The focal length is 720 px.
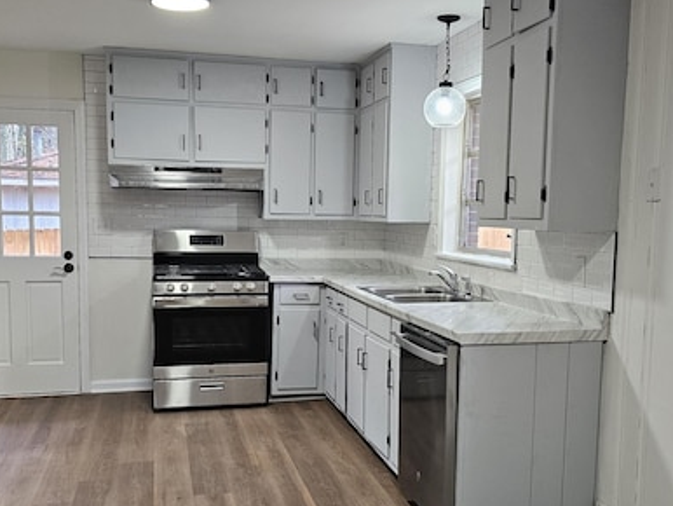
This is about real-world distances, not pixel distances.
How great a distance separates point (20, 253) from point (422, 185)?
9.47ft

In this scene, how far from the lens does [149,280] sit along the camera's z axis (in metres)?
5.37

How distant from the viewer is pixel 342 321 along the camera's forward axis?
460cm

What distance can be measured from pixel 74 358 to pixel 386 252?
2.50 metres

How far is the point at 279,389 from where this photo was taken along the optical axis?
5074 millimetres

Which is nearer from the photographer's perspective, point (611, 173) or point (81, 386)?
point (611, 173)

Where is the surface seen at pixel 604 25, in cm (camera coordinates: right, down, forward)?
(104, -88, 285)

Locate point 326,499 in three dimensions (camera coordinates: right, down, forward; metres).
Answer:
(-0.05, 1.19, 3.42)

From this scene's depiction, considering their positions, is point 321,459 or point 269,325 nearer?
point 321,459

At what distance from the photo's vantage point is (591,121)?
2868mm

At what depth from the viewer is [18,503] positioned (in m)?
3.31

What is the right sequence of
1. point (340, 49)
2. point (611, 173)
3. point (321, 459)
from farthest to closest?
1. point (340, 49)
2. point (321, 459)
3. point (611, 173)

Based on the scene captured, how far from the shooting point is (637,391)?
278 centimetres

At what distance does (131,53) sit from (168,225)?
1.24 meters

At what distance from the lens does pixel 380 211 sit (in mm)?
4880

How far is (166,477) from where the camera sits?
3675 mm

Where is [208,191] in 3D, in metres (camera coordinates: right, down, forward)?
(-0.97, -0.46, 5.46)

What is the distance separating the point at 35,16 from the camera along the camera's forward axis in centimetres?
416

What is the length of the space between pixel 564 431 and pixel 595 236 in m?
0.83

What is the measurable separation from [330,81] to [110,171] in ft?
5.67

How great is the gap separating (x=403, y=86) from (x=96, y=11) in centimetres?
192

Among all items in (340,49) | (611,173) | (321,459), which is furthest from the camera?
(340,49)

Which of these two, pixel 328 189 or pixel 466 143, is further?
pixel 328 189
